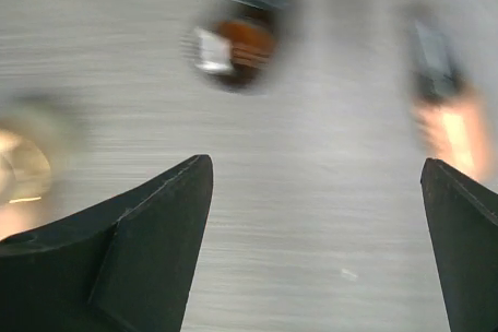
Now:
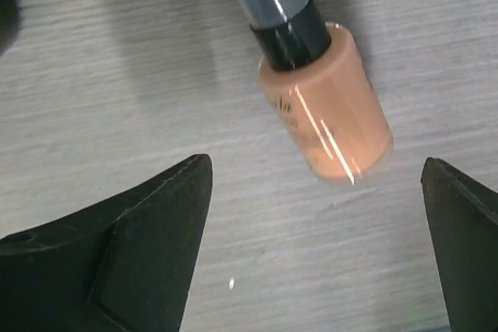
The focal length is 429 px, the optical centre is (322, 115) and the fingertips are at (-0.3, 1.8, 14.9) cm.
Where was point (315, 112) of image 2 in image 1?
[442, 130]
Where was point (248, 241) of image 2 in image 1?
[373, 236]
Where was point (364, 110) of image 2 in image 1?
[473, 138]
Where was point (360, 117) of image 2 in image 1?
[472, 144]
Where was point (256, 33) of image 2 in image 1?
[417, 77]
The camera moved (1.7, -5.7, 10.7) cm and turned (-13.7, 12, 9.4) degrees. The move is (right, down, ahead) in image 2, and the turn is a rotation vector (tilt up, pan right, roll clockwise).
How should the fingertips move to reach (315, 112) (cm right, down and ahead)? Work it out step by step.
Same point in image 1: (442, 130)
Lens distortion: small
Corrected for the turn = (442, 130) rotated by (13.7, -12, -9.4) degrees = (343, 15)
Shift in y = 15 - 112 = -97 px
Pixels from centre = 15 - 115 = -100 px
Depth = (focal length × move down - pixels from centre × move ahead) / shift = (429 × (-5.7) - (-100) × 10.7) / (-97) = (-2445.3 - (-1070)) / (-97) = -1375.3 / (-97) = 14.2 cm
Right of the camera = (x - centre x) × depth / focal length = (315 - 322) × 14.2 / 429 = -0.2 cm
Down from the camera = (y - centre y) × depth / focal length = (112 - 115) × 14.2 / 429 = -0.1 cm
From the fingertips = (right, down, depth) - fingertips = (-0.2, -0.1, 14.2) - (-0.3, 1.8, 14.9) = (0.1, -1.9, -0.7) cm
Is that point where the fingertips would close? maybe
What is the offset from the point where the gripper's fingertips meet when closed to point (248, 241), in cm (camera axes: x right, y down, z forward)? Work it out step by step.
Same point in image 1: (373, 236)
Lens distortion: small
Corrected for the turn = (373, 236) rotated by (13.7, -12, -9.4) degrees = (293, 128)
Shift in y = 128 - 241 = -113 px
Pixels from centre = 128 - 115 = 13 px
Depth = (focal length × move down - pixels from centre × move ahead) / shift = (429 × (-5.7) - 13 × 10.7) / (-113) = (-2445.3 - 139.1) / (-113) = -2584.4 / (-113) = 22.9 cm
Right of the camera = (x - centre x) × depth / focal length = (248 - 322) × 22.9 / 429 = -4.0 cm
Down from the camera = (y - centre y) × depth / focal length = (241 - 115) × 22.9 / 429 = 6.7 cm
From the fingertips = (right, down, depth) - fingertips = (-4.0, 6.7, 22.9) - (-0.3, 1.8, 14.9) = (-3.7, 4.9, 8.0) cm
Is that point where the fingertips would close? no
